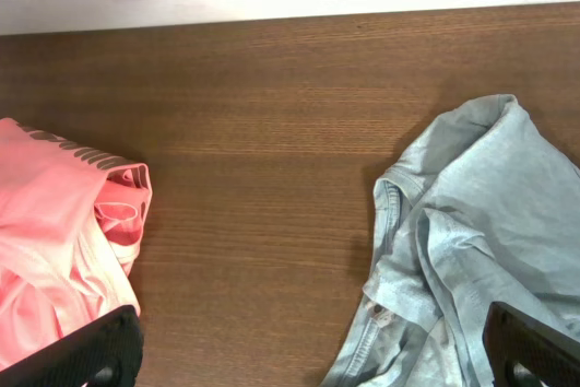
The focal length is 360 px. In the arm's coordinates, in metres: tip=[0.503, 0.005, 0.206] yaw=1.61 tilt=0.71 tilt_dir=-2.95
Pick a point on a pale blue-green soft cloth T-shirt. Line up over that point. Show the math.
Pale blue-green soft cloth T-shirt: at (502, 230)
Going straight down, the gripper lands at: (346, 298)
Gap right in the picture ≈ 0.126 m
Gap up in the picture ≈ 0.055 m
Picture right, in the arm's axes = (cos(yaw), sin(yaw)) = (cos(1.61), sin(1.61)) = (-0.039, 0.999)
Picture up, in the arm's axes = (-sin(yaw), cos(yaw)) = (-0.999, -0.039)
Move = gap right * picture right + gap up * picture up = 0.126 * (-0.039, 0.999) + 0.055 * (-0.999, -0.039) = (-0.060, 0.124) m
New position = tip + move = (0.503, 0.005) + (-0.060, 0.124) = (0.443, 0.129) m
Distance to move = sqrt((-0.060)^2 + 0.124^2) = 0.138 m
Lined up already (within 0.02 m)? 0.138 >= 0.02, so no
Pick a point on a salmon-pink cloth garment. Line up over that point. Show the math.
Salmon-pink cloth garment: at (58, 196)
Going straight down, the gripper lands at: (346, 298)
Gap right in the picture ≈ -0.231 m
Gap up in the picture ≈ 0.078 m
Picture right, in the arm's axes = (cos(yaw), sin(yaw)) = (cos(1.61), sin(1.61)) = (-0.039, 0.999)
Picture up, in the arm's axes = (-sin(yaw), cos(yaw)) = (-0.999, -0.039)
Move = gap right * picture right + gap up * picture up = -0.231 * (-0.039, 0.999) + 0.078 * (-0.999, -0.039) = (-0.069, -0.234) m
New position = tip + move = (0.503, 0.005) + (-0.069, -0.234) = (0.434, -0.229) m
Distance to move = sqrt((-0.069)^2 + (-0.234)^2) = 0.244 m
Lined up already (within 0.02 m)? 0.244 >= 0.02, so no
